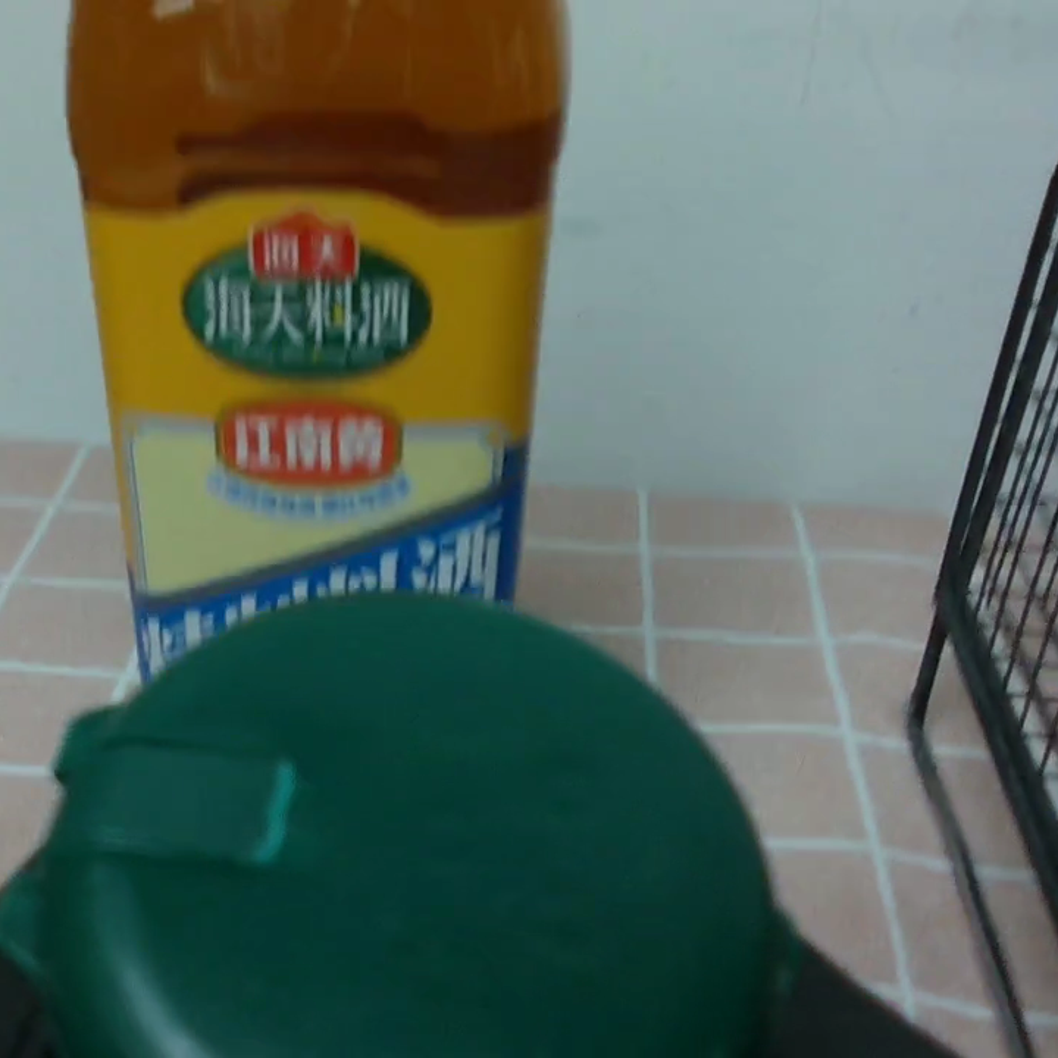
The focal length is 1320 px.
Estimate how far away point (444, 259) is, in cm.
19.2
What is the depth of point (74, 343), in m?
0.448
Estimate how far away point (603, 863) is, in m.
0.067
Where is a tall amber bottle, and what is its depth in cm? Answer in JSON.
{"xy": [313, 137], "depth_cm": 18.1}
